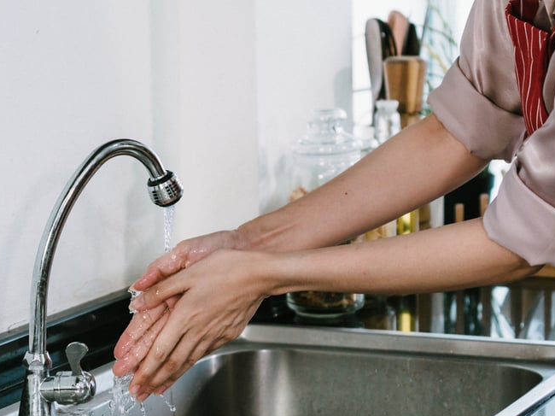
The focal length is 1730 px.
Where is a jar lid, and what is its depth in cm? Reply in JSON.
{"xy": [327, 135], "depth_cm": 218.3}
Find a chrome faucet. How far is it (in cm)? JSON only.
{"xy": [37, 354], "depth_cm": 164.5}
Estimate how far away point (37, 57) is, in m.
1.835
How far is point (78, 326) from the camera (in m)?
1.876
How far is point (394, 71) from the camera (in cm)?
245.1
